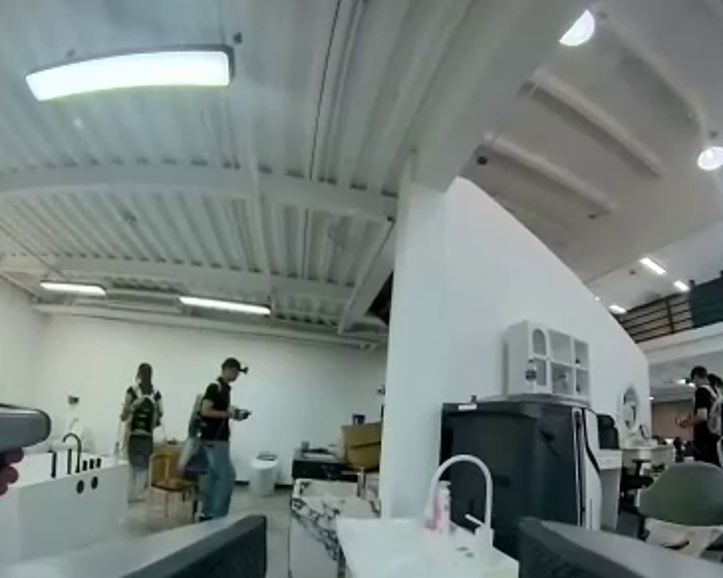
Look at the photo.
**Question:** Calculate the distance from pixel (404, 255) to pixel (596, 155). I need it in metres. Reply in plain English.
**Answer:** Close to 6.3 meters.

**Question:** How much further from the camera does pixel (596, 155) appear to be than pixel (398, 547), in metres? Reply in plain English.
**Answer:** Pixel (596, 155) is farther by 4.5 meters.

**Question:** For this image, determine the depth of pixel (559, 195). I need it in metres. Reply in plain English.
**Answer:** Close to 6.4 meters.

**Question:** Depth of pixel (279, 459) from the viewer, in metres? Reply in plain English.
**Answer:** The camera is 4.0 meters from pixel (279, 459).

